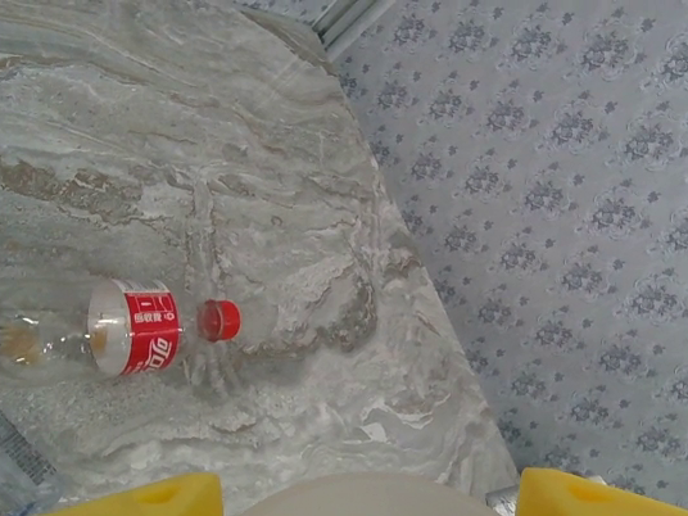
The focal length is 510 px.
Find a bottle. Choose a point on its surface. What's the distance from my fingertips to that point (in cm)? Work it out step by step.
Where the fingertips would meet: at (368, 498), depth ≈ 9.3 cm
Bottle: at (49, 330), depth ≈ 32.0 cm
Forward = object depth - fingertip depth = 32.0 - 9.3 = 22.7 cm
Right of the fingertips ≈ -20.1 cm
Down from the fingertips ≈ -2.1 cm
Straight-line distance = √(forward² + right² + down²) = √(22.7² + (-20.1)² + (-2.1)²) = 30.4 cm
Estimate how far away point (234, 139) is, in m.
0.50
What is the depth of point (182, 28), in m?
0.50
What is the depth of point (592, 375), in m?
0.66
